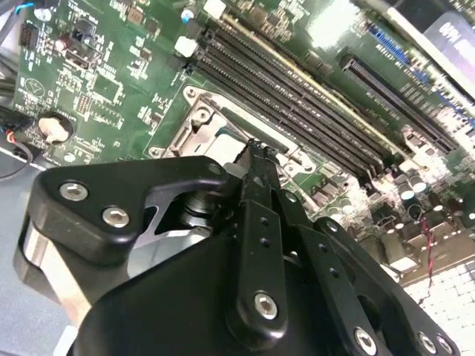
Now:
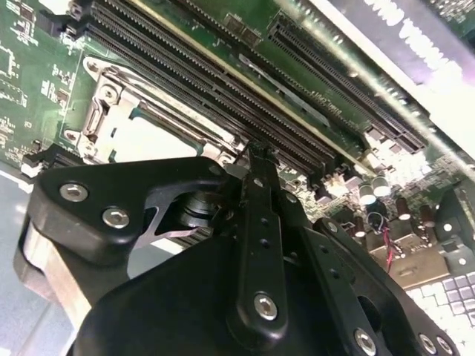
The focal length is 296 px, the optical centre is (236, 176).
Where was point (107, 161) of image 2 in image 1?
hidden
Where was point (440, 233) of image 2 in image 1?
[466, 221]
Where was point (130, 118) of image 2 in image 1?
[216, 135]
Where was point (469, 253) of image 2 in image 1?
out of view
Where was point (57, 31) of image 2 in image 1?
[182, 68]
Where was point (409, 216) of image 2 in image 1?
[441, 207]
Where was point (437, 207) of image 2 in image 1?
[461, 200]
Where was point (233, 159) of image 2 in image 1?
[297, 165]
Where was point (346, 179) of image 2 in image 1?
[394, 177]
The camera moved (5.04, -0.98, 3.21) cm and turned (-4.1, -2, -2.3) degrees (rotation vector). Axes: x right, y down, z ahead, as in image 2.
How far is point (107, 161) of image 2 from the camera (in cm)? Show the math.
In image 1: hidden, so can't triangulate
Estimated depth ~ 18.0 cm
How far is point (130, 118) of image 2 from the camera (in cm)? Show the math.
In image 1: (216, 135)
Lens distortion: small
Without the rotation = (216, 135) rotated by (4.1, 2, 2.3) degrees = (228, 113)
Disparity in x = 228 - 130 = 98 px
Pixels from centre = 228 - 236 = -8 px
Depth = (focal length * move right - pixels from centre * move ahead) / disparity = (296 * 5.04 - (-8) * 3.21) / 98 = (1491.84 - (-25.68)) / 98 = 1517.52 / 98 = 15.5 cm
